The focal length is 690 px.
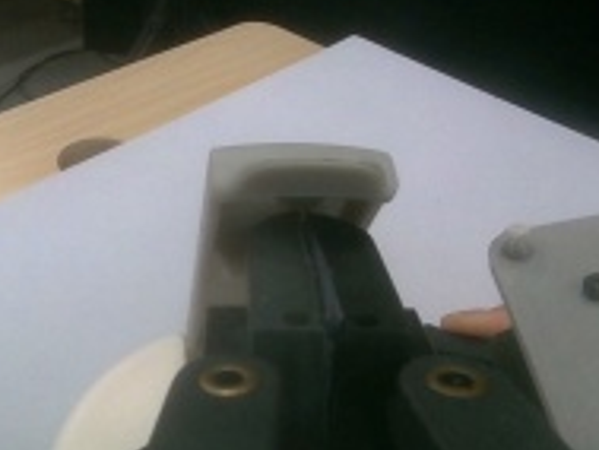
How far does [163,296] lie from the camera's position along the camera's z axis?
12.35 inches

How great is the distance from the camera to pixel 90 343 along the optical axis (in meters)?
0.29

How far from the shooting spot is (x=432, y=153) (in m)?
0.44

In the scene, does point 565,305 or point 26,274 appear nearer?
point 565,305

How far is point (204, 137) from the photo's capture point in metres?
0.42

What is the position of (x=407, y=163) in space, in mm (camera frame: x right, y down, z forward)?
(65, -38, 429)

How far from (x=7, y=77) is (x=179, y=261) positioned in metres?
1.55

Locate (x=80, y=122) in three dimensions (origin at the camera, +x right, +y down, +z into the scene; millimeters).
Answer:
(-147, -69, 449)

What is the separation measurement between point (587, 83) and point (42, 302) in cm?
65.6

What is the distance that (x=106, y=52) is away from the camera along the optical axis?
169.6 centimetres

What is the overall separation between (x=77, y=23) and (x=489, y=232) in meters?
1.82

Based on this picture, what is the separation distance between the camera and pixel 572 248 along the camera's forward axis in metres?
0.12

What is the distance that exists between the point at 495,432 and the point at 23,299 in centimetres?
27.2

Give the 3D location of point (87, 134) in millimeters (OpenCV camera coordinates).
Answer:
(-139, -59, 440)

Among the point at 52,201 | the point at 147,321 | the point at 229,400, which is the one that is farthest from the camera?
the point at 52,201

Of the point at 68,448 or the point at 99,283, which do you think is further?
the point at 99,283

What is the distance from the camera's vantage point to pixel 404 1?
87.3 cm

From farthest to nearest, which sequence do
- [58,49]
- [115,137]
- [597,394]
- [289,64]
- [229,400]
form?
1. [58,49]
2. [289,64]
3. [115,137]
4. [597,394]
5. [229,400]

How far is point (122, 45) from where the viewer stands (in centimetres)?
163.5

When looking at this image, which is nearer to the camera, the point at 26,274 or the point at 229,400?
the point at 229,400

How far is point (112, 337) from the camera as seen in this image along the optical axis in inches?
11.45

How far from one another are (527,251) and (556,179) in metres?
0.34

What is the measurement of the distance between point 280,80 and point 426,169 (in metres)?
0.13
